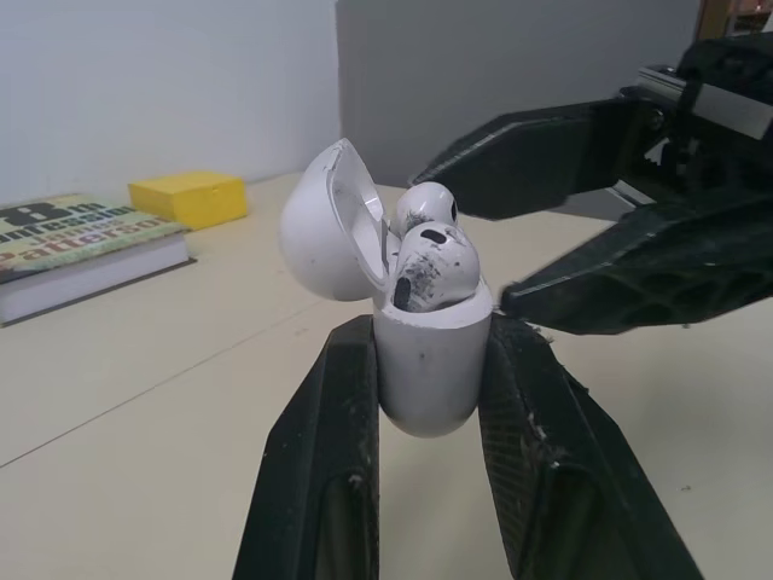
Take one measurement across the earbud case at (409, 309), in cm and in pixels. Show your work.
Real span ~ 5.1 cm
Opposite edges: (312, 165), (475, 407)
Span in the image = sqrt((475 - 312)**2 + (407 - 165)**2) = 292 px
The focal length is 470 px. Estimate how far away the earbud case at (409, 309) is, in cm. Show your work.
Depth = focal length * real span / span in the image = 470 * 5.1 / 292 = 8.2 cm
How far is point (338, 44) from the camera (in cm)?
91.9
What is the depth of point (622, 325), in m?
0.096
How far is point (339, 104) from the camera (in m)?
0.956
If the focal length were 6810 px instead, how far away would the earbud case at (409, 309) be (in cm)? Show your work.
Depth = focal length * real span / span in the image = 6810 * 5.1 / 292 = 118.9 cm
